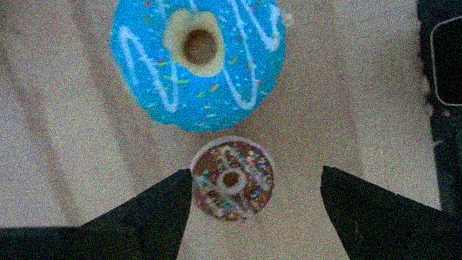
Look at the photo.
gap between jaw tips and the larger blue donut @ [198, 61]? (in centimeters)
~6.2 cm
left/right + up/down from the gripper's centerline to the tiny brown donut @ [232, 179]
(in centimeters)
1.0 cm to the left; 1.5 cm down
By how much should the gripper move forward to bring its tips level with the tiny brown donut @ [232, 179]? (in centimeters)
~1.9 cm
